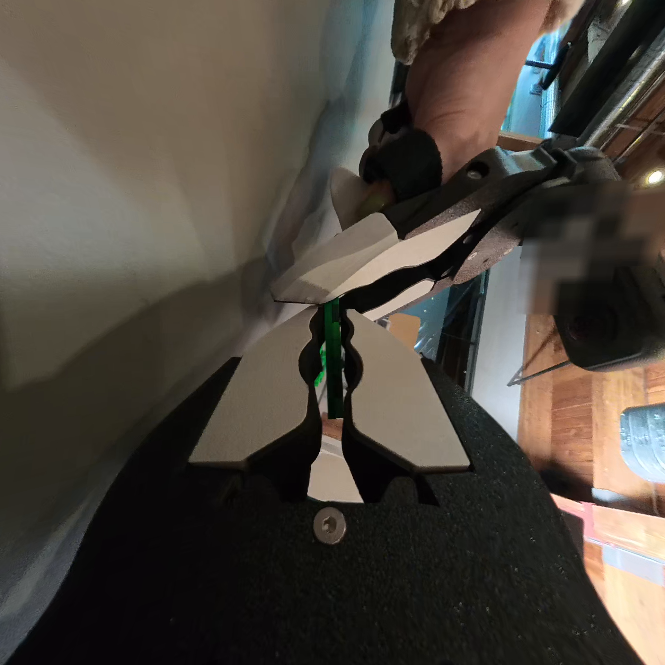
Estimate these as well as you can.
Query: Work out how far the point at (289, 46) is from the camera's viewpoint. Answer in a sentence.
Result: In this image, the depth of the point at (289, 46) is roughly 8.6 cm.
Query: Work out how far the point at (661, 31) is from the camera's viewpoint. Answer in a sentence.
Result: In this image, the depth of the point at (661, 31) is roughly 303.0 cm.
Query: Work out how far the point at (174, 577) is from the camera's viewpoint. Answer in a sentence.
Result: In this image, the depth of the point at (174, 577) is roughly 4.3 cm.
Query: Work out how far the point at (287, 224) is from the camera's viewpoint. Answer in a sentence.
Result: In this image, the depth of the point at (287, 224) is roughly 12.6 cm.
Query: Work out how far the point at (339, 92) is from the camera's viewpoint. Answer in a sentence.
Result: In this image, the depth of the point at (339, 92) is roughly 13.7 cm.
